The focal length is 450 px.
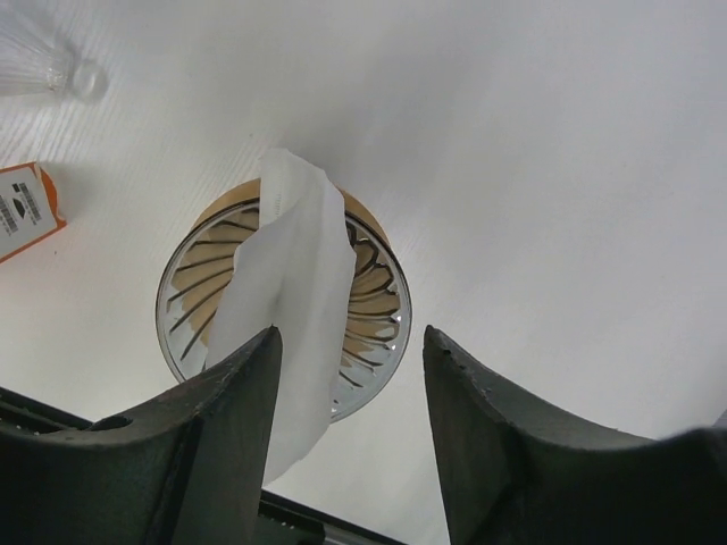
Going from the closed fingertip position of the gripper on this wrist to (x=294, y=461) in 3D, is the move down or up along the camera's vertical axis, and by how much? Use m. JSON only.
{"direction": "down", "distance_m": 0.049}

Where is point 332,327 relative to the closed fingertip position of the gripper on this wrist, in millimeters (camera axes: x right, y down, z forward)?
(-7, -2, 5)

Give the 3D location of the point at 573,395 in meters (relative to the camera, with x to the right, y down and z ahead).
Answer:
(0.221, 0.126, 0.466)

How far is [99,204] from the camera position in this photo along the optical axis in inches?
13.91

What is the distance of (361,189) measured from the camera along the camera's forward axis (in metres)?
0.377

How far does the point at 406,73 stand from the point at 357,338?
0.805ft

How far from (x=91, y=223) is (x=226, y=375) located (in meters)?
0.327

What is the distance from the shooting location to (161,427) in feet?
0.225

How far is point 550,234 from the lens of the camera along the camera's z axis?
0.411 m

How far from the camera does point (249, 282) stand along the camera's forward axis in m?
0.150

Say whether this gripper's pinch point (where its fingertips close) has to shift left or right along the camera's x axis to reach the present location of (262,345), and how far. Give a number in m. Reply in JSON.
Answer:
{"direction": "left", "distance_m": 0.023}

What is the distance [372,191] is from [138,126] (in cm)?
19.0

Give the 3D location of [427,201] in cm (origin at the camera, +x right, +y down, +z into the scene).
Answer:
(5.6, -6.5, 38.7)

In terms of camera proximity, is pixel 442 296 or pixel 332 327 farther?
pixel 442 296

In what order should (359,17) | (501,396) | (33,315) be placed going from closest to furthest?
(501,396) < (359,17) < (33,315)

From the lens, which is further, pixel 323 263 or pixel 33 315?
pixel 33 315

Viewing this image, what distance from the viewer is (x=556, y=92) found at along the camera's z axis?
375mm

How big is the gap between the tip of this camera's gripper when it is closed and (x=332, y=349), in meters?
0.012

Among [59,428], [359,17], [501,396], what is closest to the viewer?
[501,396]

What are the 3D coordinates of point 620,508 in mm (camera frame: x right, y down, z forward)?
(25, 23, 44)

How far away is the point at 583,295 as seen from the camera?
0.434 metres

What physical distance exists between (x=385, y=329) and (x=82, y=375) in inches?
12.83

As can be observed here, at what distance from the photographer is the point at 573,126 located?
0.385 meters

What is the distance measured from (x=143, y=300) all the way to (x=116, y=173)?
0.107m

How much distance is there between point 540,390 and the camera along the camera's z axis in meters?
0.459

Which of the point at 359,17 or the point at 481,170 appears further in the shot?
the point at 481,170

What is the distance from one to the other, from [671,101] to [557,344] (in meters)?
0.244
